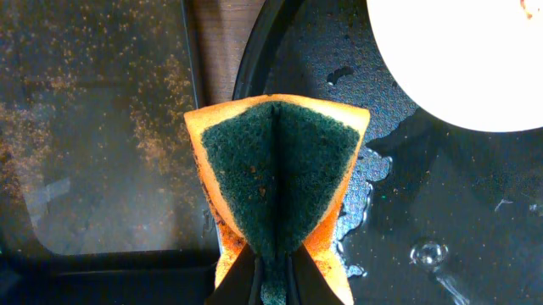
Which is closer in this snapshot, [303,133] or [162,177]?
[303,133]

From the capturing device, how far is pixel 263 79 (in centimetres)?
16.9

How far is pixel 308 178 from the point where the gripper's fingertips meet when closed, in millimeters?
34

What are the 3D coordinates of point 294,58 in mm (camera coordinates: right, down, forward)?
(13, -58, 168)

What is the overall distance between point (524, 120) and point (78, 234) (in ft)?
1.040

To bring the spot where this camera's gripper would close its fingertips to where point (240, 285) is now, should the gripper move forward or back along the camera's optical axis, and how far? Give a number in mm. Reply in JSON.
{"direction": "back", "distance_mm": 34}

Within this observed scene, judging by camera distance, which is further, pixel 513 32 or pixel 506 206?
pixel 506 206

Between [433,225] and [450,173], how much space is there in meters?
0.041

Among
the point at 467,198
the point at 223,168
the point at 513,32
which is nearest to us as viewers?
the point at 223,168

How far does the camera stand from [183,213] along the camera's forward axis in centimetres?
19.9

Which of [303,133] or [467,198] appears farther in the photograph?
[467,198]

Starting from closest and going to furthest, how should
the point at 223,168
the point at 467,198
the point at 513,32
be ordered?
the point at 223,168, the point at 513,32, the point at 467,198

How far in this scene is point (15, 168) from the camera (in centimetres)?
19.2

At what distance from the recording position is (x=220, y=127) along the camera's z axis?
0.254 ft

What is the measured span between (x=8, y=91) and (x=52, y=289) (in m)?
0.148

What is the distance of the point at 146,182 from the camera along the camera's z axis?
0.634ft

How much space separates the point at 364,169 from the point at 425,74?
7.0 centimetres

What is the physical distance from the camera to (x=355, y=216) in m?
0.197

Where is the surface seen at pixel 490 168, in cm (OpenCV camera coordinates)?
(14.8, 1.0, 18.6)

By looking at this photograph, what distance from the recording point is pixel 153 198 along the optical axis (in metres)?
0.196

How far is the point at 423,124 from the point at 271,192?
14.3 cm

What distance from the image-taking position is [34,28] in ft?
0.548

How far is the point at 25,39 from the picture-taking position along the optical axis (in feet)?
0.554

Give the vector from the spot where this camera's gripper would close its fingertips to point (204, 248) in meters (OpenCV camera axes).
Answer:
(-0.051, 0.038, 0.111)

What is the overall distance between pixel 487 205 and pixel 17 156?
1.087ft

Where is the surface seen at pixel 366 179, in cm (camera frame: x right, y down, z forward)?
(6.4, 1.8, 18.9)

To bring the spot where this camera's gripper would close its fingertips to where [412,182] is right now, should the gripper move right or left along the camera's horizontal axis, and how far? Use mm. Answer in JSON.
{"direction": "right", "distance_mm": 97}
